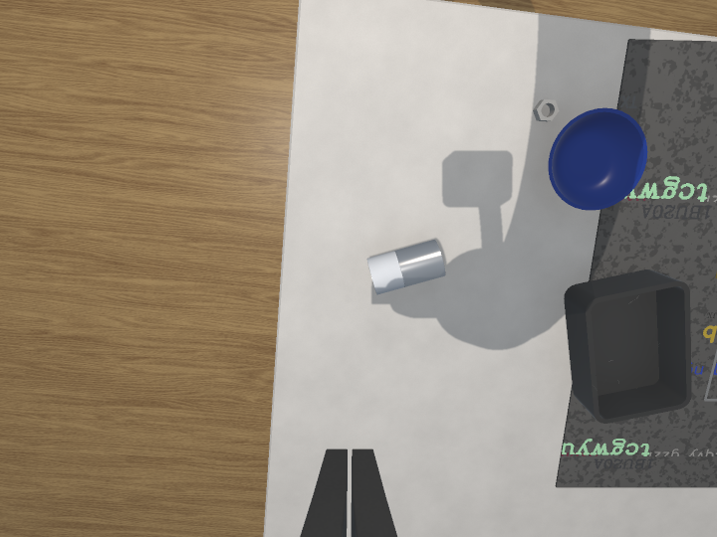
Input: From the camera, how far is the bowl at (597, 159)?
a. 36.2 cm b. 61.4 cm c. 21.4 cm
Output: a
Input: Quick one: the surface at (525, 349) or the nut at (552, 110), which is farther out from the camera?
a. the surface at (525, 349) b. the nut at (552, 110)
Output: a
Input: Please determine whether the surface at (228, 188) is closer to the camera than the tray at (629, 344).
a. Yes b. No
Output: b
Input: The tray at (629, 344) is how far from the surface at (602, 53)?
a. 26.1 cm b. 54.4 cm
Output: a
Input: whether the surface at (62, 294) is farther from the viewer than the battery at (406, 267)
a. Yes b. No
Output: a
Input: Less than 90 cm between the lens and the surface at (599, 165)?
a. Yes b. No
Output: a
